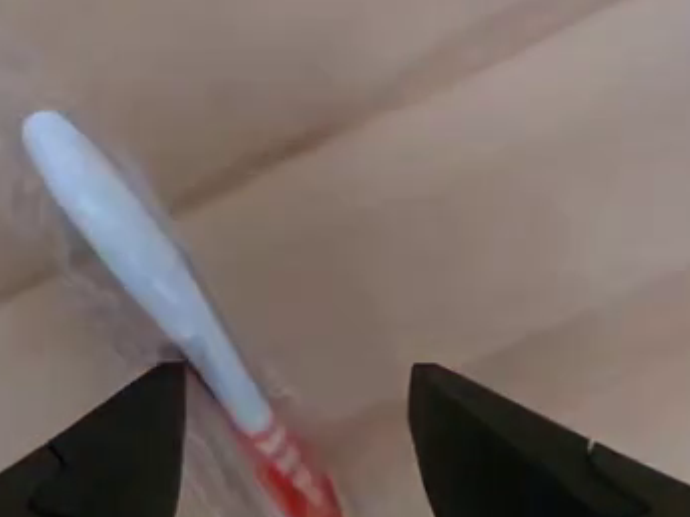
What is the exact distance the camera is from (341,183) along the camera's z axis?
116 millimetres

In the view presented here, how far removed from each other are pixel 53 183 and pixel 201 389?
0.046m

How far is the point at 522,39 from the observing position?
0.115m

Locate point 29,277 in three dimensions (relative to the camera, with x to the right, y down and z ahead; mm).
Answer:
(-57, 3, 111)

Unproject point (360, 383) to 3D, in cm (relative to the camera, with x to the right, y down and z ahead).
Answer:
(0.2, 2.4, 12.5)

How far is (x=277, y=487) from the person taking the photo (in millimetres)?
120

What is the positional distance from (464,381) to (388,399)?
0.029 m

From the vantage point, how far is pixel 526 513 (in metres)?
0.073

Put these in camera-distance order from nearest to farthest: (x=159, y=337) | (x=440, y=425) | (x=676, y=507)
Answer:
(x=676, y=507) → (x=440, y=425) → (x=159, y=337)

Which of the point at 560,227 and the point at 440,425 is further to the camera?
the point at 560,227

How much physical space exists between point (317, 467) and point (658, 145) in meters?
0.085

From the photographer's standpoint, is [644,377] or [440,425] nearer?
[440,425]

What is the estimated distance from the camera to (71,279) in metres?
0.112

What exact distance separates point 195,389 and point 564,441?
0.066 meters

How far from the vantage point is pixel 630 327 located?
0.427 feet

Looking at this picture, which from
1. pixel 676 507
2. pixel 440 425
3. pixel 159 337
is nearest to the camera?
pixel 676 507

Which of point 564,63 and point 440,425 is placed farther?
point 564,63

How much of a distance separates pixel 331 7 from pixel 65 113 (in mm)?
48

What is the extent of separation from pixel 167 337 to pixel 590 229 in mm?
78

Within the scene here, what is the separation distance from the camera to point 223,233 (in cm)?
11.5

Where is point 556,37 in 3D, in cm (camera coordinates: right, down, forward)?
(3.4, -3.7, 11.6)

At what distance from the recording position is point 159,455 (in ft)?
0.274

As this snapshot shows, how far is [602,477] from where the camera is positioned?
0.228ft
